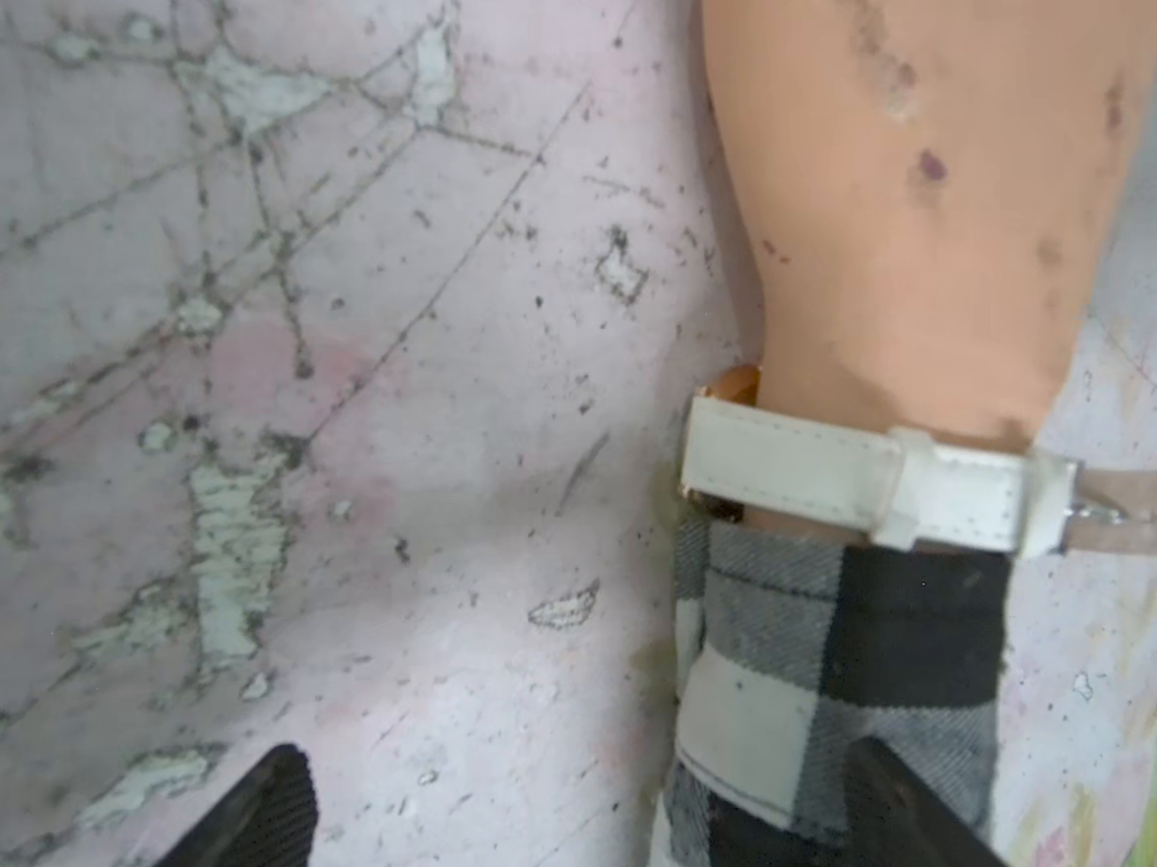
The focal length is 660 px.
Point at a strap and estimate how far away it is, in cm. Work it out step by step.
Pixel: (896, 485)
Opposite edges: (685, 452), (1069, 516)
Size in pixels = √((1069 - 685)² + (516 - 452)²) = 389 px
Actual size ≈ 6.2 cm
Depth = focal length × actual size / size in pixels = 660 × 6.2 / 389 = 10.5 cm
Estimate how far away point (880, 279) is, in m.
0.106
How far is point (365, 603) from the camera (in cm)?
11.3
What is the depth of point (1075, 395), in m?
0.212
